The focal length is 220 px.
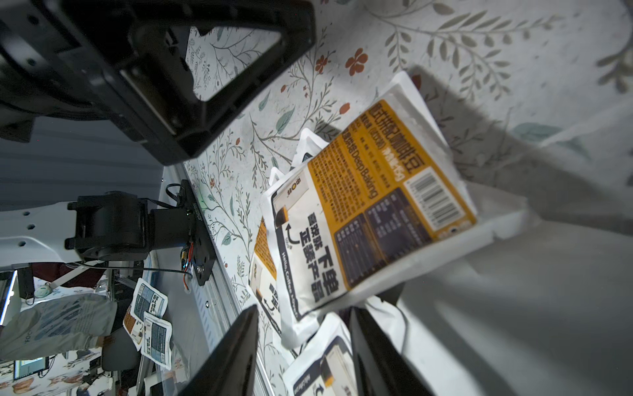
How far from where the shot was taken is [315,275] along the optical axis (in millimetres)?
105

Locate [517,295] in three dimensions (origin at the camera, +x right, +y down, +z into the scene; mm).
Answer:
(88, 39, 92)

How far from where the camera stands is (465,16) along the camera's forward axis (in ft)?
0.353

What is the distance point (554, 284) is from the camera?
85 millimetres

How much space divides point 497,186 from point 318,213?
0.264 feet

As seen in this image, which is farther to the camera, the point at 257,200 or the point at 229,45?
the point at 229,45

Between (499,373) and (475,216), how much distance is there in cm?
7.4

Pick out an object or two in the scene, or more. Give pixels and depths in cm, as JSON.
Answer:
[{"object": "tilted amber-labelled bag", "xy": [370, 212], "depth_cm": 9.6}]

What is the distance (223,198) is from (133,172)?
428 millimetres

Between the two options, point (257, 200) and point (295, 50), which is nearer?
point (295, 50)

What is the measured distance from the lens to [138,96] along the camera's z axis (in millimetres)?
72

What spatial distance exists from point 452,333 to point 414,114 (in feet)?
0.329

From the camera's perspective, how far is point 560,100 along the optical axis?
85mm

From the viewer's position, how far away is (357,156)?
0.355 ft

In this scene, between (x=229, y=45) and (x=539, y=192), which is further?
(x=229, y=45)

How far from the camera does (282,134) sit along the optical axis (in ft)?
0.706

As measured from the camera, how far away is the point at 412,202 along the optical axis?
0.282ft

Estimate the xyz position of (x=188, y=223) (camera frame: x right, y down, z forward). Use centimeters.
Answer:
(-19.9, 4.6, 37.2)
